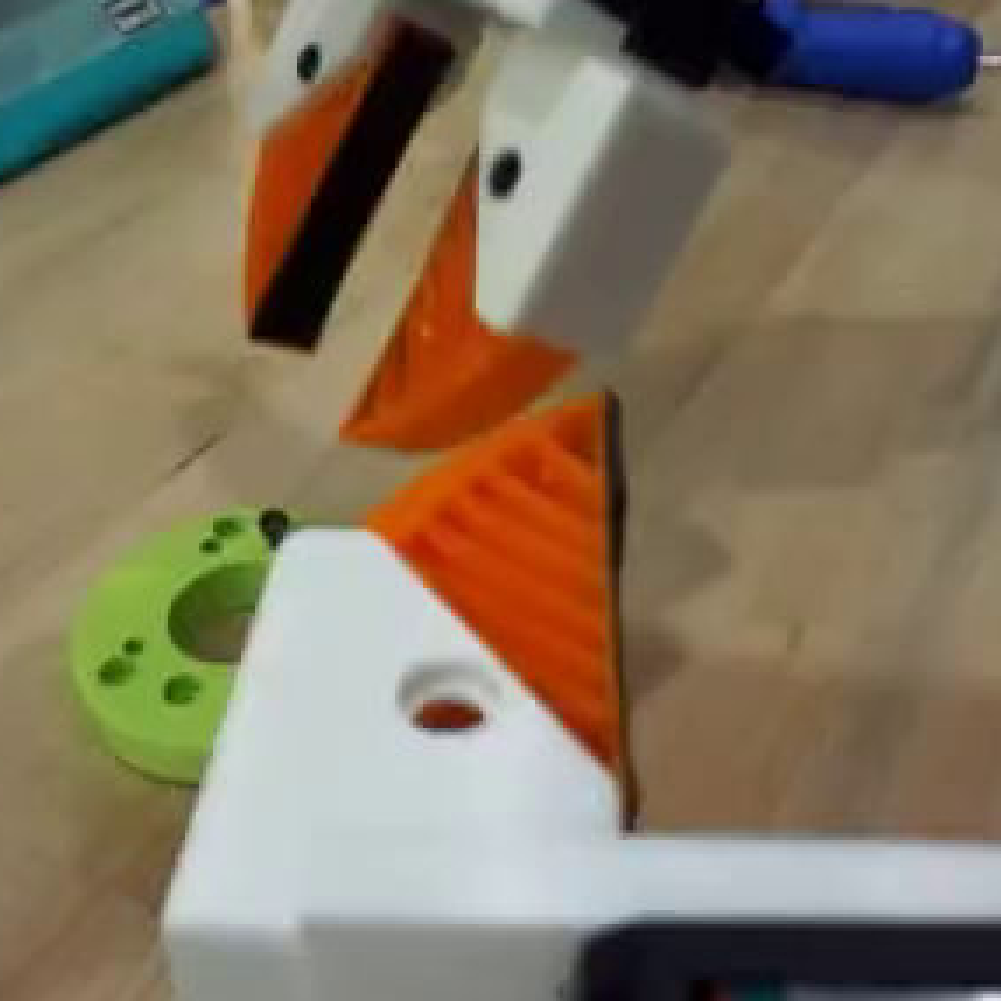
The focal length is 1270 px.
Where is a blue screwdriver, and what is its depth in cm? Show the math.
Position in the image: (873, 50)
Edges: (886, 98), (894, 7)
Apparent size = sqrt((894 - 886)**2 + (98 - 7)**2) = 91 px
Physical size ~ 4.5 cm
Distance from the camera = focal length * physical size / apparent size = 1270 * 4.5 / 91 = 62.8 cm
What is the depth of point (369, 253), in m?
0.545
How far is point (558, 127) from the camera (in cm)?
24.2
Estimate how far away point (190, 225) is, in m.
0.559
